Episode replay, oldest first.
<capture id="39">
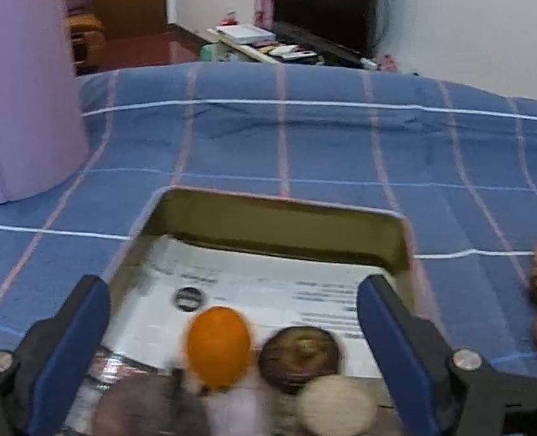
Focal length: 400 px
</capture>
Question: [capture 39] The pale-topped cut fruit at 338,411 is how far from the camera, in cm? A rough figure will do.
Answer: Approximately 15 centimeters

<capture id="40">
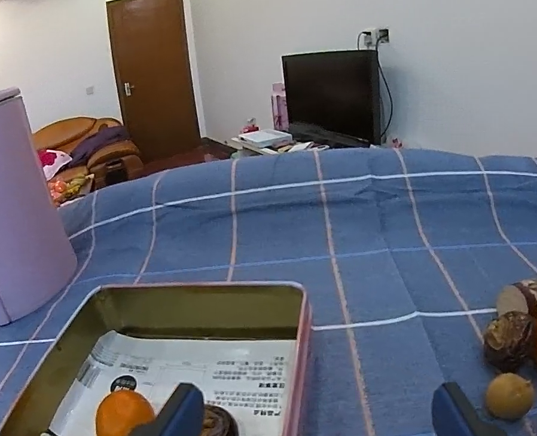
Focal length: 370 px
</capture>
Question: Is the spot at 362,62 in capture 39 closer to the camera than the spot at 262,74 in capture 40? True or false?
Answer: True

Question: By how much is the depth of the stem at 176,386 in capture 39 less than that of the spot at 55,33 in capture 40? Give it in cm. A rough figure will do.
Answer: 303 centimeters

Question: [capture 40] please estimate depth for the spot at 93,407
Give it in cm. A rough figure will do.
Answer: Approximately 19 centimeters

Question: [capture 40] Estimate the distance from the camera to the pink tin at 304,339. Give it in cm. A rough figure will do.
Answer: Approximately 17 centimeters

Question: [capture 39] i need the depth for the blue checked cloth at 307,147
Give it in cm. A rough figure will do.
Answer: Approximately 36 centimeters

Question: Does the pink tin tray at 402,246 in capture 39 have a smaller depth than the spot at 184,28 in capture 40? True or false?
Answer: True

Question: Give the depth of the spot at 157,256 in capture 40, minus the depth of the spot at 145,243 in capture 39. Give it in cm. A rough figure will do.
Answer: 13 centimeters

